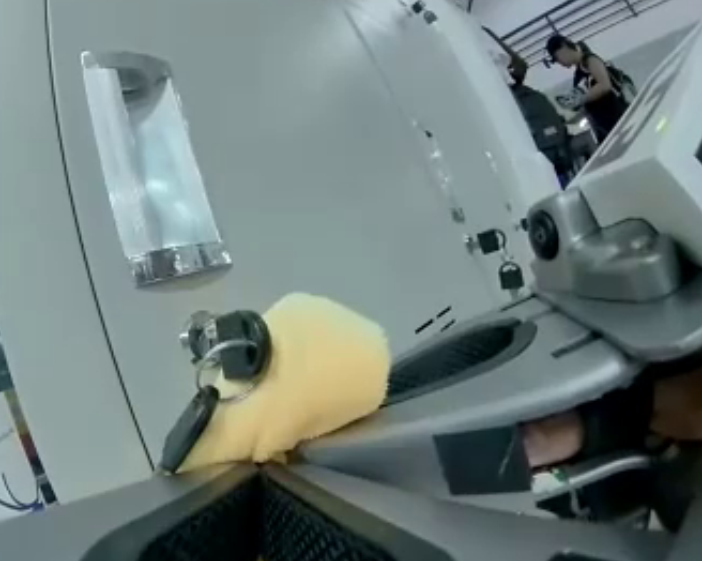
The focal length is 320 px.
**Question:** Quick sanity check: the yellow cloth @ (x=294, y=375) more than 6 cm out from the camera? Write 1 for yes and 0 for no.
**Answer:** 1

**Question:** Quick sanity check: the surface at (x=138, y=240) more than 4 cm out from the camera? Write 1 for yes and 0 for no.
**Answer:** 1

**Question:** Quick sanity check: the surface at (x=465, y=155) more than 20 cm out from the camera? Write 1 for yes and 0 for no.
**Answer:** 1

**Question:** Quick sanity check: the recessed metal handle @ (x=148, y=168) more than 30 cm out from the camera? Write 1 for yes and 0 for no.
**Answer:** 0

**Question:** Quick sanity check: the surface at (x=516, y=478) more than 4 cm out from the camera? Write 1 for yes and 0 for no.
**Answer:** 1

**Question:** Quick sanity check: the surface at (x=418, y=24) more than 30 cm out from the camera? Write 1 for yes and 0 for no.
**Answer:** 1

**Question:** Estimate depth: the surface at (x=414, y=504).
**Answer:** 7 cm

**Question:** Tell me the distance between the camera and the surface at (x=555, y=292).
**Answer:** 12 cm

